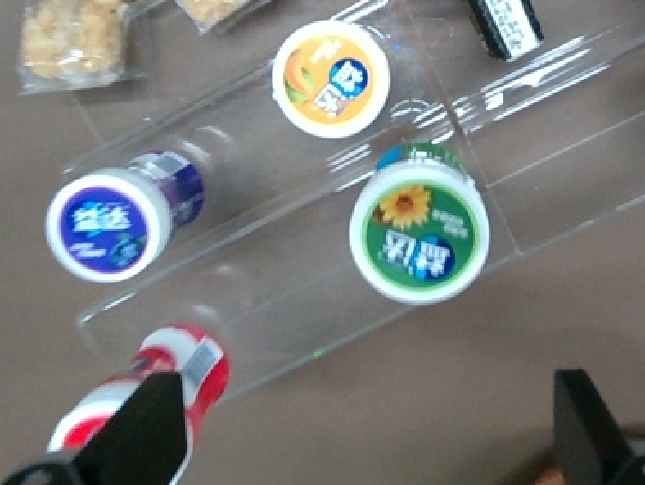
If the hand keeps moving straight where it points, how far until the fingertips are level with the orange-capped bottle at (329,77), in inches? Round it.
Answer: 6 inches
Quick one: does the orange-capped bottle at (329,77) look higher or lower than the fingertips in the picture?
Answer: Higher
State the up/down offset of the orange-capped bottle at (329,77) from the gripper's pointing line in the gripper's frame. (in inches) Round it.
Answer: Up: 3 inches
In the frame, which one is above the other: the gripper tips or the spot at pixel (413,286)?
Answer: The spot at pixel (413,286)
